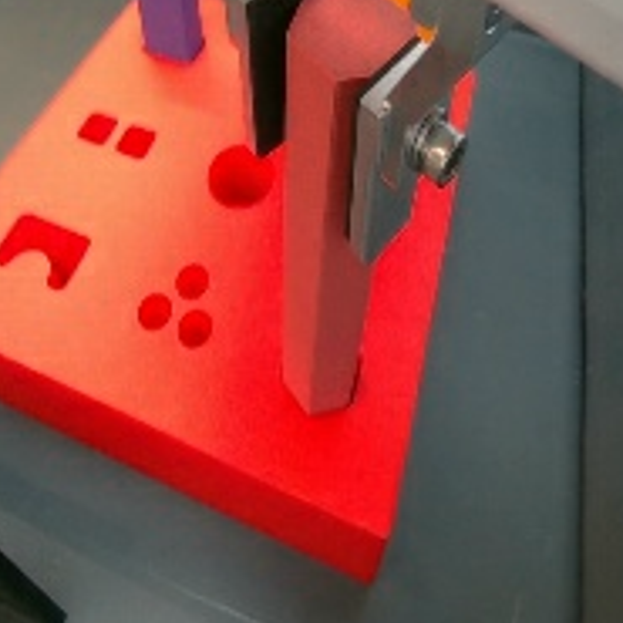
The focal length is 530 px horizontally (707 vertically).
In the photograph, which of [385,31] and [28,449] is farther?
[28,449]

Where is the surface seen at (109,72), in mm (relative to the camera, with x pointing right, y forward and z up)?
(-123, 311, 109)

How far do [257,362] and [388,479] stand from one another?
2.61 inches

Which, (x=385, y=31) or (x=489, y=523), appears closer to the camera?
(x=385, y=31)

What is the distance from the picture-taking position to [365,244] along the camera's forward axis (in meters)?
0.15

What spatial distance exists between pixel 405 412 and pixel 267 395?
5.8cm

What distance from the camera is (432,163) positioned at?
0.12 metres

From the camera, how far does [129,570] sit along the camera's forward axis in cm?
23.8

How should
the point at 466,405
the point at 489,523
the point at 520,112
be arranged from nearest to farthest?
the point at 489,523 → the point at 466,405 → the point at 520,112

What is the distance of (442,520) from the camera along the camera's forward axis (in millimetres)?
255

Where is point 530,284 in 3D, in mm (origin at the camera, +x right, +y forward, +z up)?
(132, 318, 12)

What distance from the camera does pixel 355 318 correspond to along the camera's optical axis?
0.19 meters

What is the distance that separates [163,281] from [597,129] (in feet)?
1.01

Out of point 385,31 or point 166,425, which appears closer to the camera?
point 385,31

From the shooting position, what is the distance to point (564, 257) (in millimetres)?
329

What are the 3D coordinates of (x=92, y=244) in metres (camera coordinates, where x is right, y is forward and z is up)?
(-0.107, 0.254, 0.025)

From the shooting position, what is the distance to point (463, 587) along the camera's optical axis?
0.794 ft

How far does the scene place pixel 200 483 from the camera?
0.781 ft

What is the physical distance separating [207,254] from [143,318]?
0.04m

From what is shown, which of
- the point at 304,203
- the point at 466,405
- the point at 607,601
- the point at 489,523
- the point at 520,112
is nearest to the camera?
the point at 304,203

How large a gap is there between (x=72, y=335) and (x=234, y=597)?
0.370ft

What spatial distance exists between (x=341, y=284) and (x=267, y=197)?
0.11 metres

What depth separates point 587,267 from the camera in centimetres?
32.0
